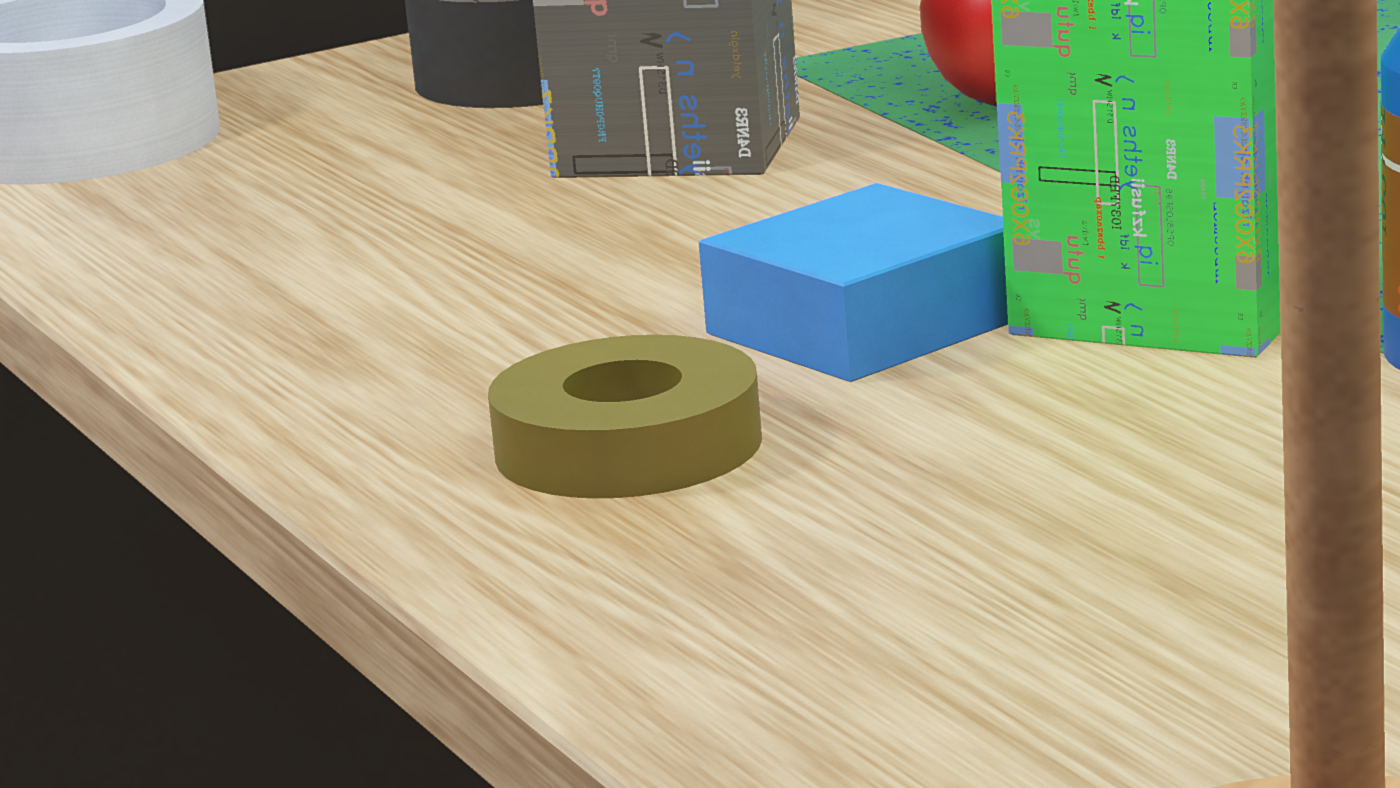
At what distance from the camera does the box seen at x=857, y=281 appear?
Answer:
Its depth is about 92.6 cm.
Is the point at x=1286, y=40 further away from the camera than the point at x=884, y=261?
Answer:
nope
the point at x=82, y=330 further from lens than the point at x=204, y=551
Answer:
nope
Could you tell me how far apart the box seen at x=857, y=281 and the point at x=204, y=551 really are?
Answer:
The distance is about 64.4 cm.
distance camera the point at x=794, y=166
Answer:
Maybe 113.4 cm.
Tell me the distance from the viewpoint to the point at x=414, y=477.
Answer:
The point at x=414, y=477 sits about 89.3 cm away.
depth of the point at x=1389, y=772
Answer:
The camera is 69.3 cm from the point at x=1389, y=772.
